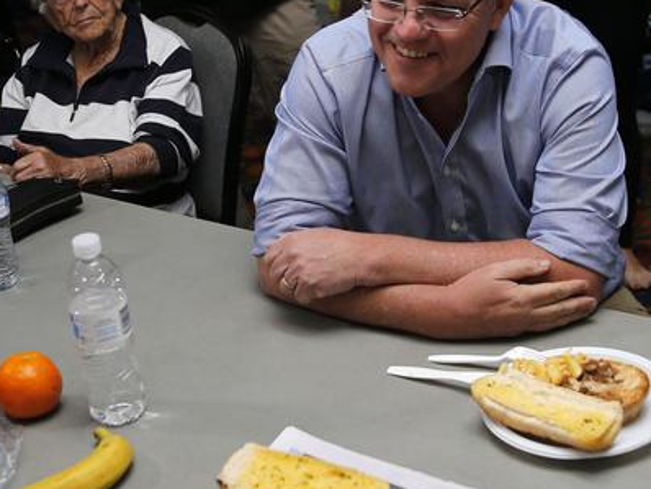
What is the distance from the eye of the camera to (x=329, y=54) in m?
1.91

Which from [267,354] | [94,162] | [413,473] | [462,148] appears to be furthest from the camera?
[94,162]

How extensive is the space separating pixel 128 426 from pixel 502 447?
51 cm

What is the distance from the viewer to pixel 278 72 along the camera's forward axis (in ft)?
11.0

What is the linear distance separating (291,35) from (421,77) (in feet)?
5.20

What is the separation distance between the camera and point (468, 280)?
1547mm

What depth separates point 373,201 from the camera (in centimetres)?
196

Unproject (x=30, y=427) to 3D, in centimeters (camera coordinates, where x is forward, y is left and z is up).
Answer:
(145, 42, -26)

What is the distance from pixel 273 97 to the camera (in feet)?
11.3

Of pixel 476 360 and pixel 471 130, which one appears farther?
pixel 471 130

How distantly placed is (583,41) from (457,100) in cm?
24

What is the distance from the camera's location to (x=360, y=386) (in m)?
1.48

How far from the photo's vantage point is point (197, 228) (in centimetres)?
202

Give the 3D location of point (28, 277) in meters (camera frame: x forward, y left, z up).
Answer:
(1.88, 0.54, -0.06)

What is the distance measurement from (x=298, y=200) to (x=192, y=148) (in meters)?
0.75

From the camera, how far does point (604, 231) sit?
170cm

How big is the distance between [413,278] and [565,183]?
1.08 ft

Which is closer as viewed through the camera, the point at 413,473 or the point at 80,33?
the point at 413,473

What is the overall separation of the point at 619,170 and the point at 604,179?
45mm

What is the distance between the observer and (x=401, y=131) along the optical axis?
1892 mm

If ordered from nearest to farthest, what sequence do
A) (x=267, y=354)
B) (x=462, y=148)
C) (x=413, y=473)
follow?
(x=413, y=473)
(x=267, y=354)
(x=462, y=148)

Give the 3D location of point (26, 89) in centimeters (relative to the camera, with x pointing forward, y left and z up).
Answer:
(267, 78, 41)
